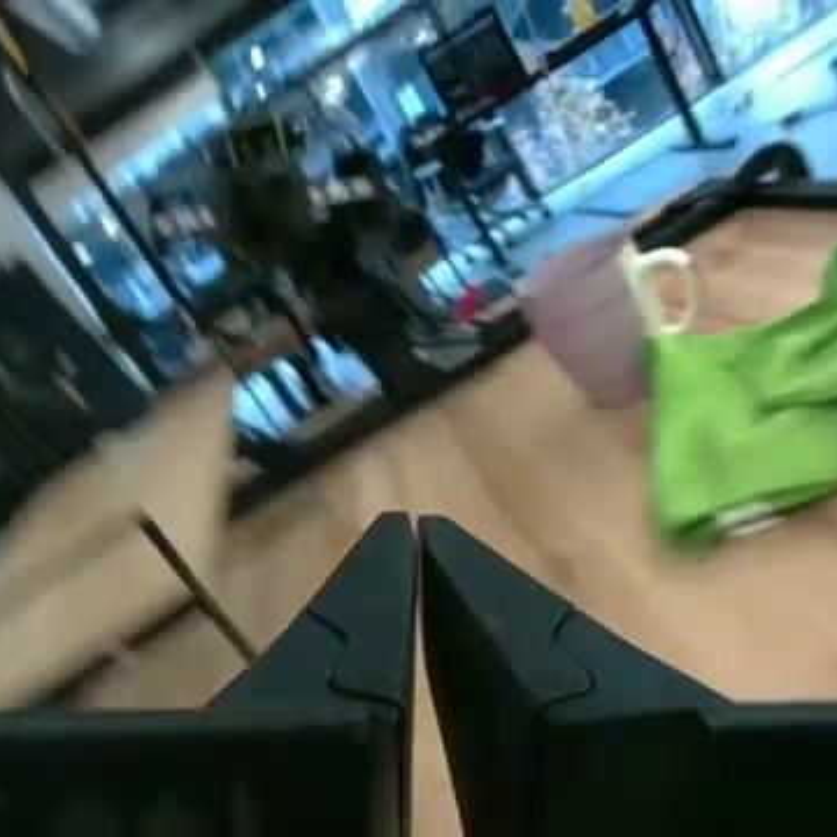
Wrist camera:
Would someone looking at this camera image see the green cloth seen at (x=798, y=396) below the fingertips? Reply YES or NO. NO.
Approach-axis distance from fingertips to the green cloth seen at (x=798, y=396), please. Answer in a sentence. Looking down the gripper's axis, the fingertips are behind the green cloth seen at (x=798, y=396) by 10.5 in.
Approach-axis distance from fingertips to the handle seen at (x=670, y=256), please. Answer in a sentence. Looking down the gripper's axis, the fingertips are behind the handle seen at (x=670, y=256) by 15.8 in.
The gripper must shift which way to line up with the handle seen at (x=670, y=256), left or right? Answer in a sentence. To center on the handle seen at (x=670, y=256), the arm must translate right.
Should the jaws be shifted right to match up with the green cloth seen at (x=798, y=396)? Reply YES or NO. YES.
